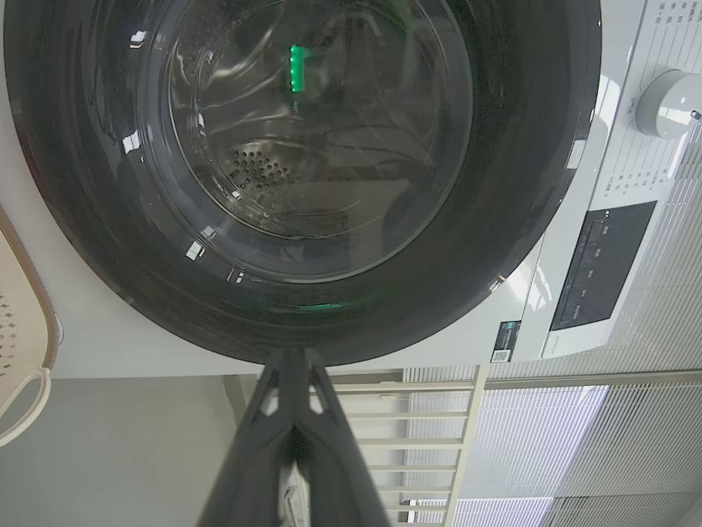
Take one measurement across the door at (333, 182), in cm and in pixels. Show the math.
Actual span ≈ 47.0 cm
Edge pixels: (35, 182), (568, 182)
Span in the image = 568 - 35 = 533 px
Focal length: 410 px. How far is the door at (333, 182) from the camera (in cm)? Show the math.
Depth = focal length · actual span / span in the image = 410 · 47.0 / 533 = 36.2 cm
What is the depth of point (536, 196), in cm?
35.3
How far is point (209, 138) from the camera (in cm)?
41.9
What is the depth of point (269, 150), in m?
0.42
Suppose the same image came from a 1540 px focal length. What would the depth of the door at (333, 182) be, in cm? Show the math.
Depth = focal length · actual span / span in the image = 1540 · 47.0 / 533 = 135.8 cm
